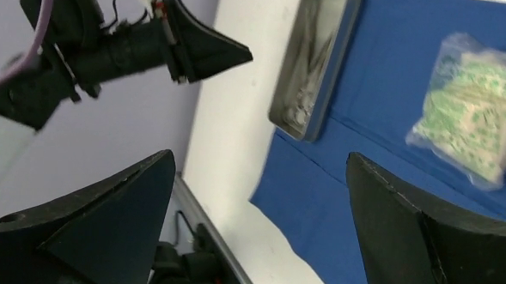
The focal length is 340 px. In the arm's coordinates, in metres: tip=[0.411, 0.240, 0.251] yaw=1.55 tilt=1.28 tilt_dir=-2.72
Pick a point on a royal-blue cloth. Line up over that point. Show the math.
Royal-blue cloth: at (402, 28)
Where the gripper would land: (485, 167)
Error right in the image: about -0.075 m
Error up in the image: about 0.150 m
Image right, in the arm's axes = (cos(yaw), sin(yaw)) = (cos(1.55), sin(1.55)) = (0.021, 1.000)
Image up, in the arm's axes = (-sin(yaw), cos(yaw)) = (-1.000, 0.021)
Move = error right * image right + error up * image up = -0.075 * (0.021, 1.000) + 0.150 * (-1.000, 0.021) = (-0.152, -0.072) m
Target = tip + move = (0.411, 0.240) + (-0.152, -0.072) = (0.259, 0.168) m
Distance to move = sqrt((-0.152)^2 + (-0.072)^2) = 0.168 m
Lined up before moving (within 0.02 m)? 0.168 >= 0.02, so no
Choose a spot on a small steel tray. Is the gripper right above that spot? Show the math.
Small steel tray: at (324, 25)
Where the gripper would land: (485, 167)
Error right in the image: about -0.190 m
Error up in the image: about 0.196 m
Image right, in the arm's axes = (cos(yaw), sin(yaw)) = (cos(1.55), sin(1.55)) = (0.021, 1.000)
Image up, in the arm's axes = (-sin(yaw), cos(yaw)) = (-1.000, 0.021)
Move = error right * image right + error up * image up = -0.190 * (0.021, 1.000) + 0.196 * (-1.000, 0.021) = (-0.200, -0.186) m
Target = tip + move = (0.411, 0.240) + (-0.200, -0.186) = (0.211, 0.054) m
Distance to move = sqrt((-0.200)^2 + (-0.186)^2) = 0.273 m
Lined up (within 0.02 m)? 0.273 >= 0.02, so no
